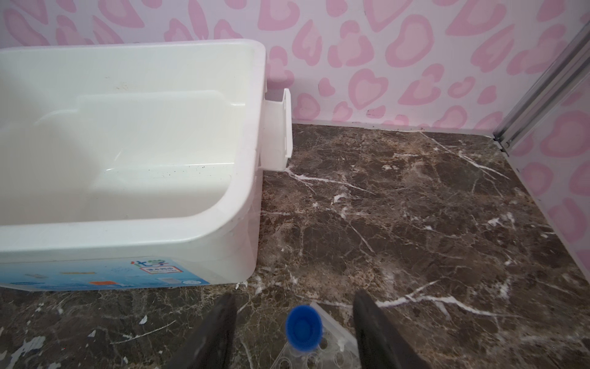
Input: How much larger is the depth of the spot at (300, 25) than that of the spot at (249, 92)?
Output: The gap is 16.5 centimetres.
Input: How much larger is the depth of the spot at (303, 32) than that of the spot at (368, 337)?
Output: The gap is 27.0 centimetres.
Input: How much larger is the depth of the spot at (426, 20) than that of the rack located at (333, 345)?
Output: The gap is 10.7 centimetres.
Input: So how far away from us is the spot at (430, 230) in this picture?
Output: The spot at (430, 230) sits about 28.6 centimetres away.
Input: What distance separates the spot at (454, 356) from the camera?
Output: 20.7 centimetres or so.
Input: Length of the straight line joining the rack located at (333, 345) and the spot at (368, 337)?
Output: It's about 16.7 centimetres.
